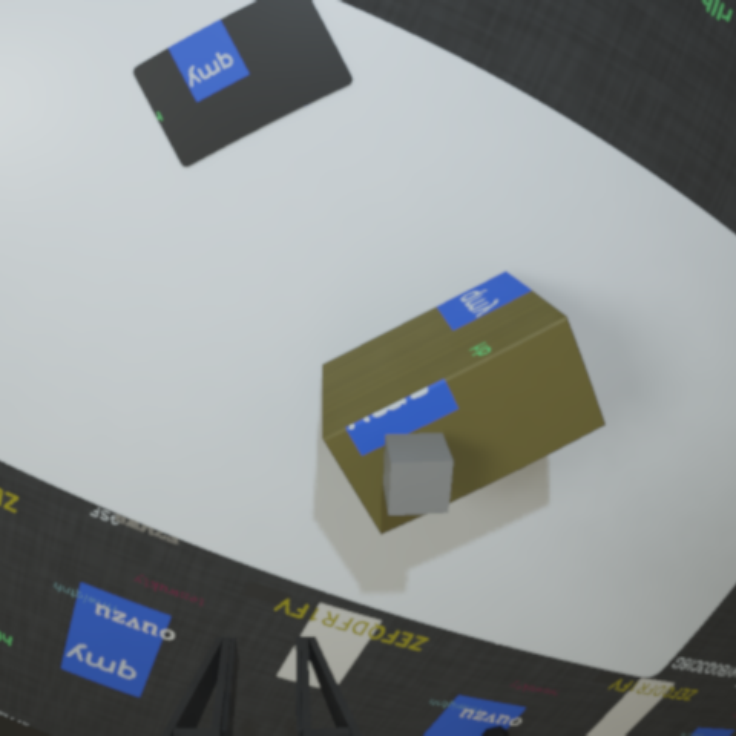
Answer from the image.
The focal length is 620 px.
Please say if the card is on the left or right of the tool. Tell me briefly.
I'd say left.
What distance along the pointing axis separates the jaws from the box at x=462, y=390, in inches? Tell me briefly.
3.7 inches or so.
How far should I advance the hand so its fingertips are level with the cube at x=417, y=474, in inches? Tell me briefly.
2.9 inches more.
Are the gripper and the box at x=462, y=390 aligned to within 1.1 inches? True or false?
false
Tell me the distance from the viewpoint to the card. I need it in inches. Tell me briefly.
9.9 inches, roughly.
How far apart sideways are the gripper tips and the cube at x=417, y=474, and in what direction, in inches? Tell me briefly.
Looks like 1.9 inches right.
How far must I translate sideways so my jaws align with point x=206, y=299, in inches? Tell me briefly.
Estimate: 1.3 inches left.
